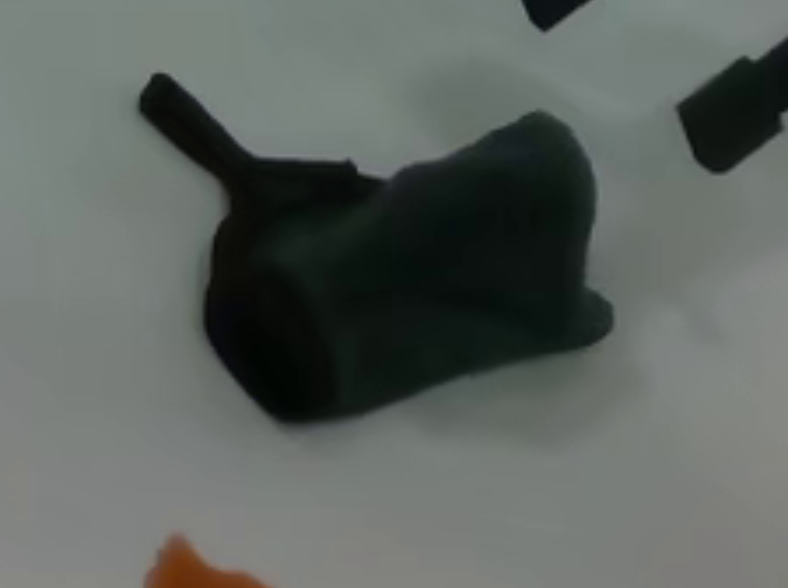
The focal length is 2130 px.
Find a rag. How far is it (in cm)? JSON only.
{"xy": [411, 267], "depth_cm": 52.6}
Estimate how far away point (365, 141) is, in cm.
61.7
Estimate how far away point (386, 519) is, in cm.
48.2
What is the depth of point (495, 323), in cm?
53.4
